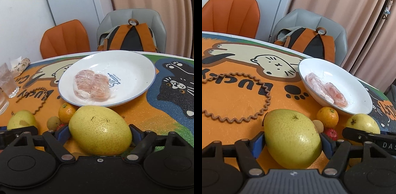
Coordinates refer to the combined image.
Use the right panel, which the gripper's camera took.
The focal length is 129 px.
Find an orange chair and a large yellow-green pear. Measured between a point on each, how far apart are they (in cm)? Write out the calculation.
Orange chair: at (228, 14), depth ≈ 68.8 cm
Large yellow-green pear: at (292, 137), depth ≈ 11.5 cm
Gap across the image ≈ 83.8 cm
Depth gap = 68.8 − 11.5 = 57.3 cm
Total distance = √(gap across the image² + depth gap²) = √(83.8² + 57.3²) = 101.5 cm
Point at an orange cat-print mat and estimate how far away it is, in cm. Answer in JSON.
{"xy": [225, 135], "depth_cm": 15.7}
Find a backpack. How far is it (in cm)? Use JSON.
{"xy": [310, 40], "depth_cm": 65.2}
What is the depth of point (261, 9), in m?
0.78
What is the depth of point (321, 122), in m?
0.20
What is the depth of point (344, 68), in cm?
154.7
